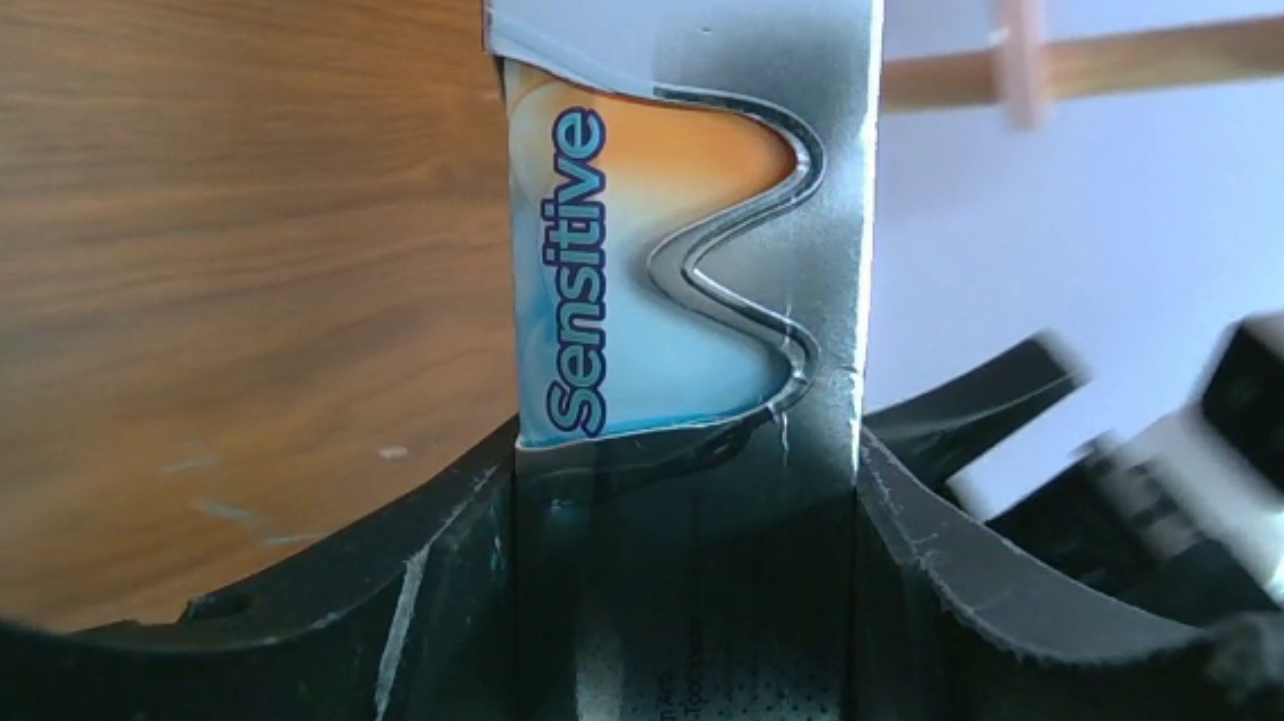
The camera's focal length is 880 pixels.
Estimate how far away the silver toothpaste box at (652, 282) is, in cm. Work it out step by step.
Real size ≈ 4.3 cm
Opposite edges: (516, 282), (866, 282)
Apparent size = 866 - 516 = 350 px
Depth = focal length · real size / apparent size = 880 · 4.3 / 350 = 10.8 cm
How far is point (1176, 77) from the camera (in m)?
0.429
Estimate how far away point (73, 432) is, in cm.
19.4
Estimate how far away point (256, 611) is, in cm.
7.0
